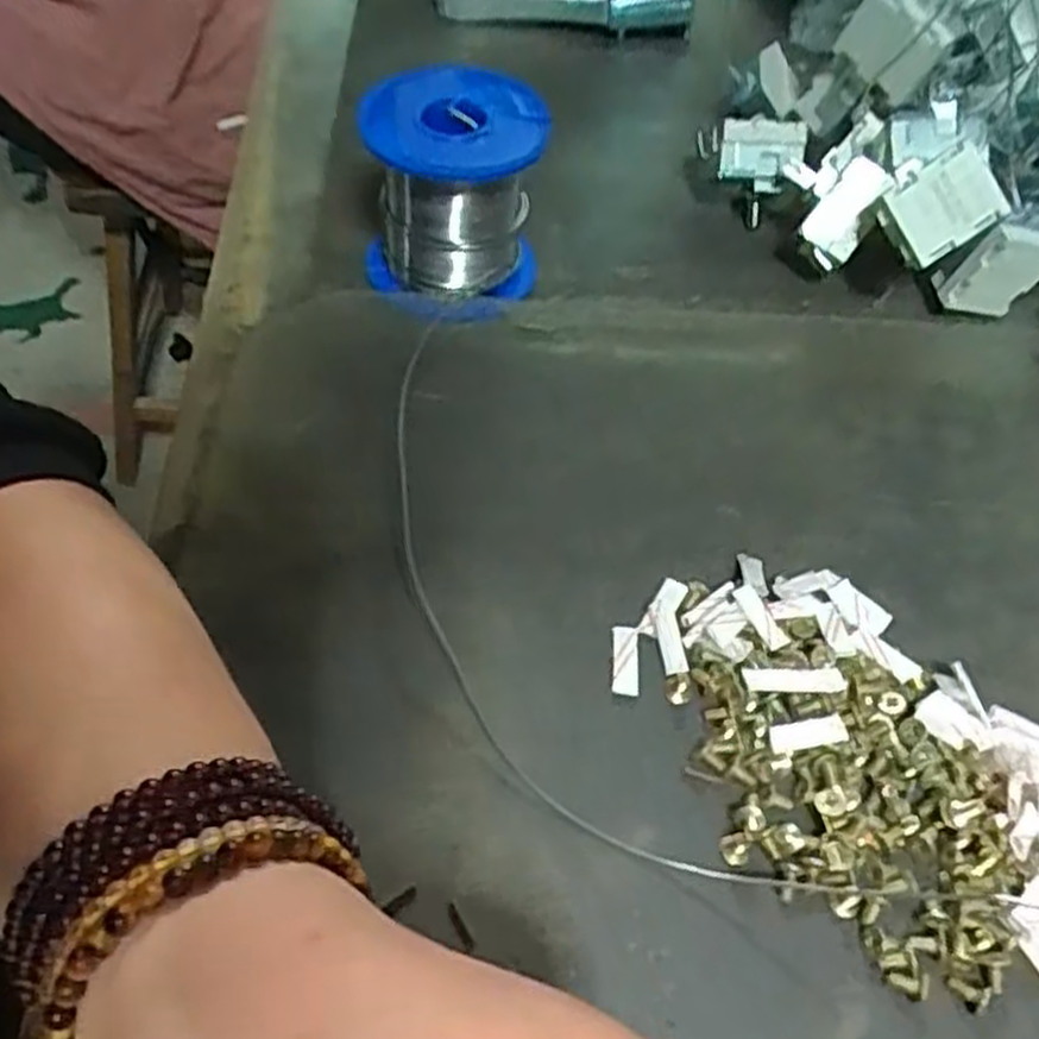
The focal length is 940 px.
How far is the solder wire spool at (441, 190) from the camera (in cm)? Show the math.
Edge pixels: (455, 64), (457, 318)
Real size ~ 9.3 cm
Size in pixels = sqrt((457 - 455)**2 + (318 - 64)**2) = 254 px
Distance from the camera = focal length * real size / size in pixels = 940 * 9.3 / 254 = 34.4 cm
